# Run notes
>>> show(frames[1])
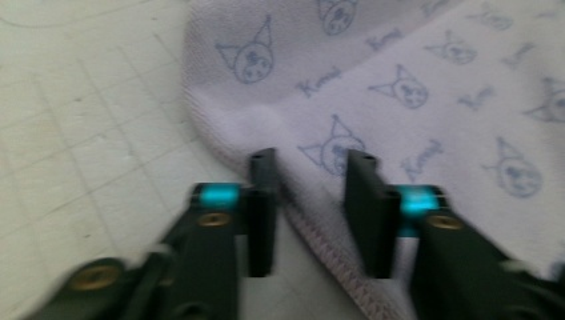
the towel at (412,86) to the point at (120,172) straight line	0.144 m
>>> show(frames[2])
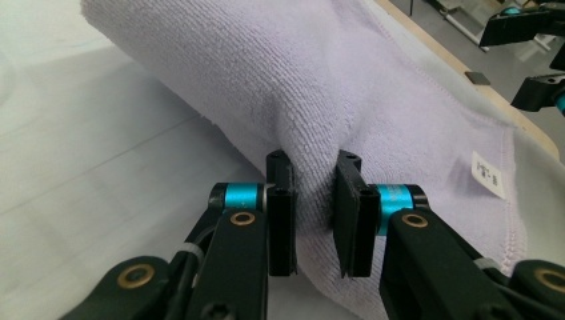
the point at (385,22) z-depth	0.306 m
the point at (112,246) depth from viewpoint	0.095 m
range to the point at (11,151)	0.098 m
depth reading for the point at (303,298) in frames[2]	0.113 m
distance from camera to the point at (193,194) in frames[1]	0.078 m
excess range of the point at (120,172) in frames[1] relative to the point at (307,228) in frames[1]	0.022 m
